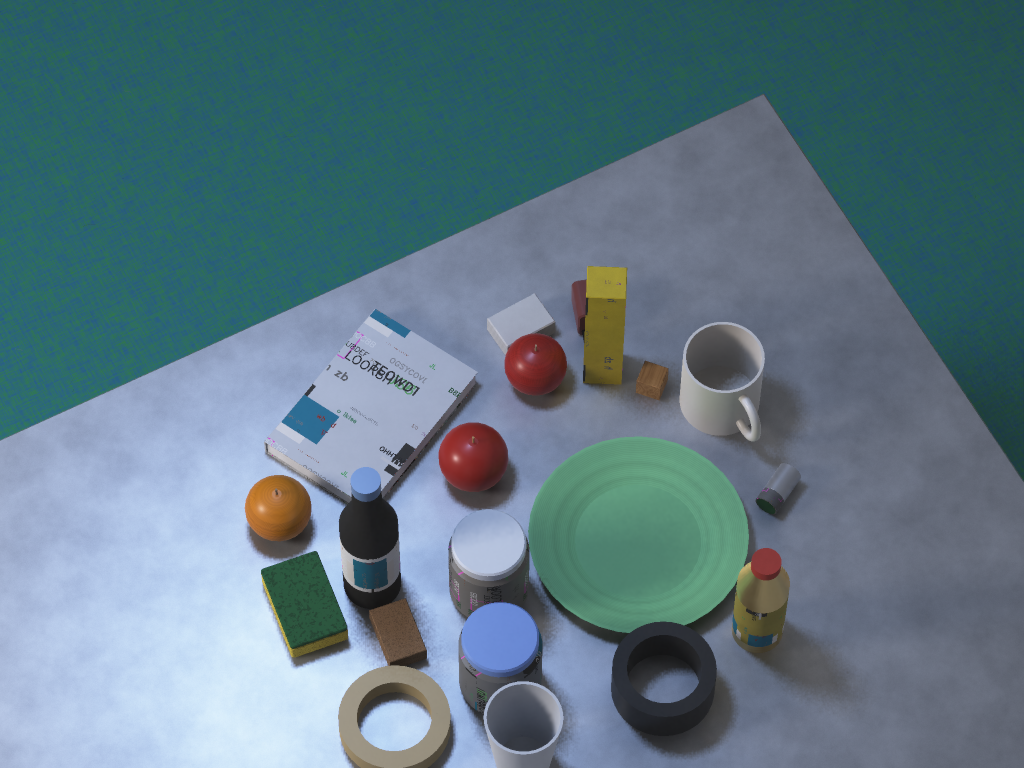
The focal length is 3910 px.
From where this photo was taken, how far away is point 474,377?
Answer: ~416 centimeters
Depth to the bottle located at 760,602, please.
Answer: ~393 centimeters
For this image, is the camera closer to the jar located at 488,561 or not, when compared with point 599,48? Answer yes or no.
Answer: yes
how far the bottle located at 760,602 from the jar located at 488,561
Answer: ~28 centimeters
